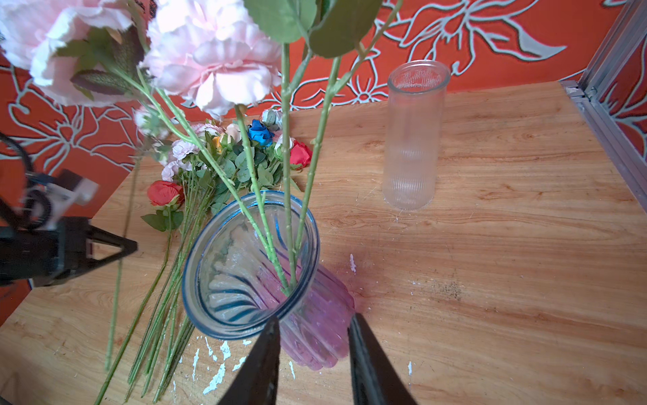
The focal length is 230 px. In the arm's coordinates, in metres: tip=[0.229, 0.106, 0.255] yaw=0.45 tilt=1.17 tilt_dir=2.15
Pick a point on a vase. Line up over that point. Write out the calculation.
Vase: pixel (232, 294)
Where the gripper would land: (370, 369)
Offset right in the image ≈ -0.081 m
Offset up in the image ≈ 0.036 m
Image right, in the arm's axes = (cos(yaw), sin(yaw)) = (cos(0.45), sin(0.45)) = (0.900, 0.435)
Image up, in the arm's axes = (-sin(yaw), cos(yaw)) = (-0.435, 0.900)
Move = offset right * image right + offset up * image up = -0.081 * (0.900, 0.435) + 0.036 * (-0.435, 0.900) = (-0.089, -0.003) m
New position = tip + move = (0.229, 0.106) + (-0.089, -0.003) = (0.140, 0.103) m
Length of the move = sqrt((-0.089)^2 + (-0.003)^2) = 0.089 m
Lined up before the move (within 0.02 m)? 0.089 >= 0.02, so no
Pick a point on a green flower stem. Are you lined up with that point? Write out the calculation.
Green flower stem: pixel (270, 250)
Where the gripper would land: (370, 369)
Offset right in the image ≈ -0.058 m
Offset up in the image ≈ 0.071 m
Image right, in the arm's axes = (cos(yaw), sin(yaw)) = (cos(0.45), sin(0.45)) = (0.900, 0.435)
Image up, in the arm's axes = (-sin(yaw), cos(yaw)) = (-0.435, 0.900)
Move = offset right * image right + offset up * image up = -0.058 * (0.900, 0.435) + 0.071 * (-0.435, 0.900) = (-0.083, 0.039) m
New position = tip + move = (0.229, 0.106) + (-0.083, 0.039) = (0.146, 0.145) m
Length of the move = sqrt((-0.083)^2 + 0.039^2) = 0.092 m
Lined up (within 0.02 m)? 0.092 >= 0.02, so no
